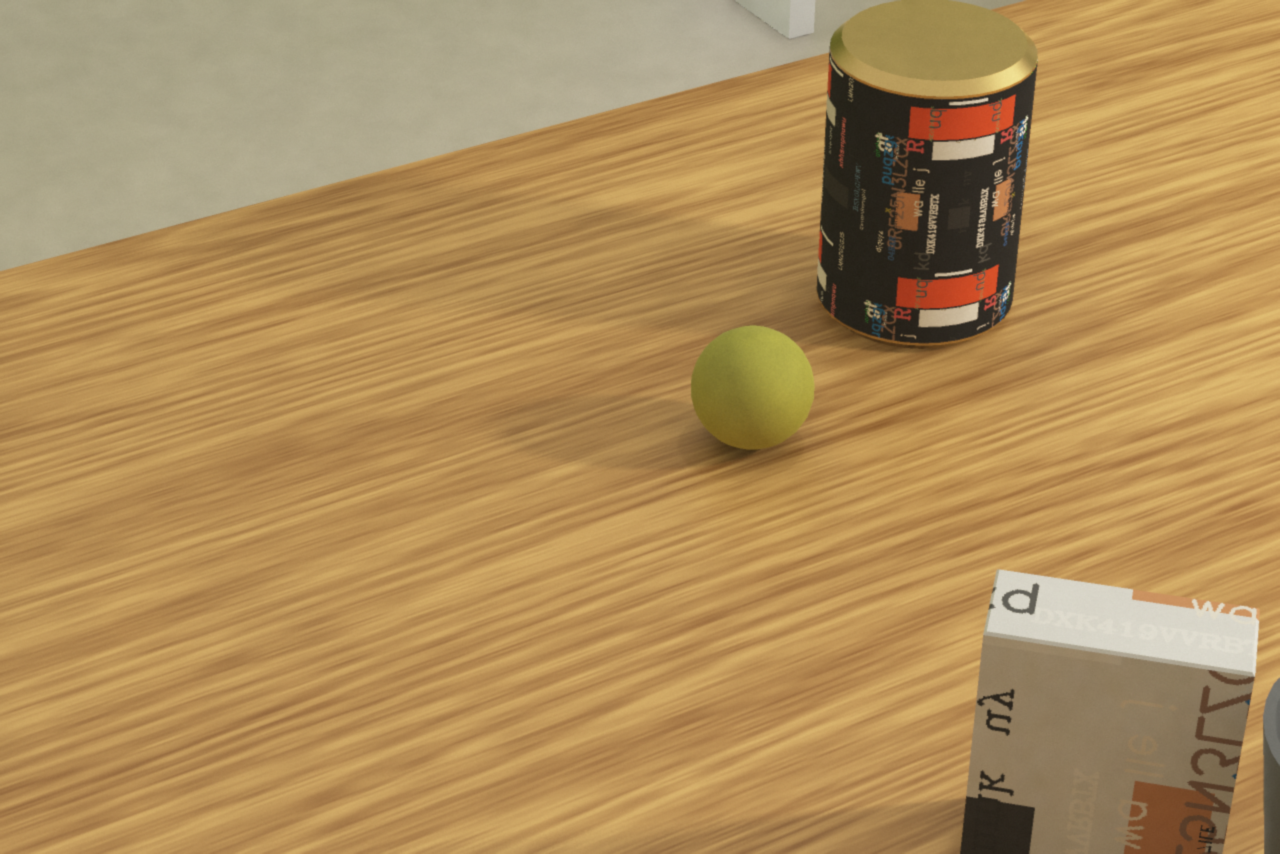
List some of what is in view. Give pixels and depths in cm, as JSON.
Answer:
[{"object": "box", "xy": [1106, 720], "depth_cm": 69.5}]

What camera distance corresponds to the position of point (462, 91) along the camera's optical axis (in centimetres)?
280.0

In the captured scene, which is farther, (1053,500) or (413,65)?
(413,65)

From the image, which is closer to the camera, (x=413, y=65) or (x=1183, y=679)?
(x=1183, y=679)

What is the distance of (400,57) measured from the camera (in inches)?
112.83

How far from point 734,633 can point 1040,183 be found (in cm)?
32.2

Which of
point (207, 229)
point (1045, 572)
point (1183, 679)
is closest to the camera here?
point (1183, 679)

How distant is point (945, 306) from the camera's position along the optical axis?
94.5 centimetres

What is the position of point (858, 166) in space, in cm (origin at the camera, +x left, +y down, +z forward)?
(-7.8, -9.3, 92.4)

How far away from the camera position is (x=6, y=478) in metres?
0.887

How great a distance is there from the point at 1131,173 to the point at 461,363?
12.02 inches

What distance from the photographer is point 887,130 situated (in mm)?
909

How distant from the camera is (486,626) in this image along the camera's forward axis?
823mm

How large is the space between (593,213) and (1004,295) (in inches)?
6.96

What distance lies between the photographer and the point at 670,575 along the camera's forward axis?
845mm

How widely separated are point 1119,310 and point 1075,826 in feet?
1.025

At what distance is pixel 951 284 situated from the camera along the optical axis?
37.01 inches

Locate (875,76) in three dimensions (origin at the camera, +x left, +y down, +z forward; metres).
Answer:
(-0.082, -0.122, 0.903)
